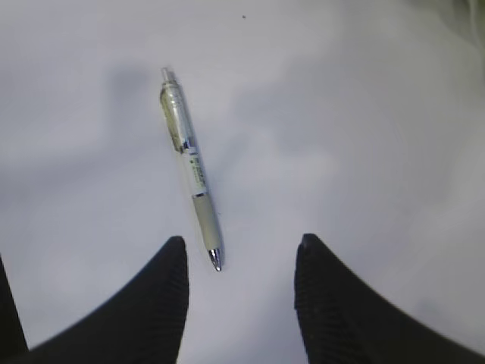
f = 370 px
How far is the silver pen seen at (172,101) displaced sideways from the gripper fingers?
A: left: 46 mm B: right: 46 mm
A
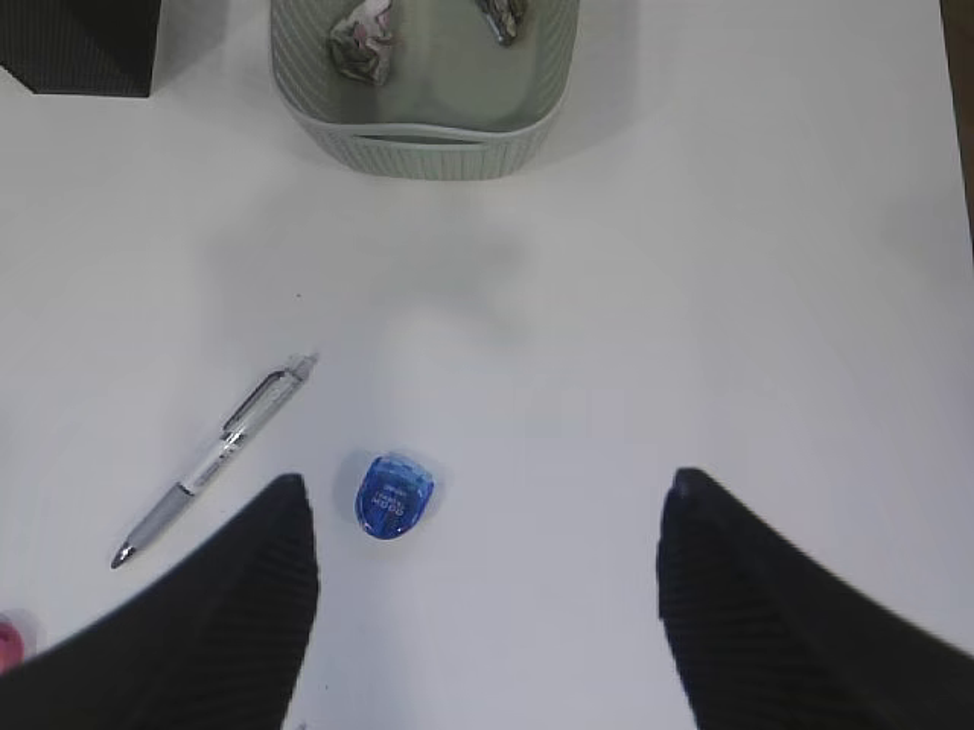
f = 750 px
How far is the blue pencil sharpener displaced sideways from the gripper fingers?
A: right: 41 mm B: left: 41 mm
B
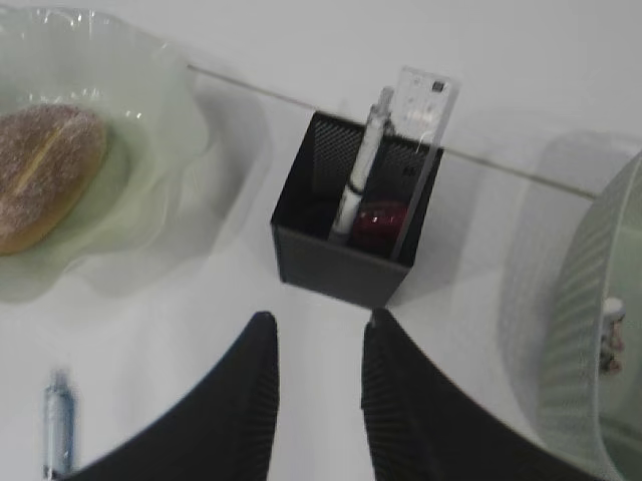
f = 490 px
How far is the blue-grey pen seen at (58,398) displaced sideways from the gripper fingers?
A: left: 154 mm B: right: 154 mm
A
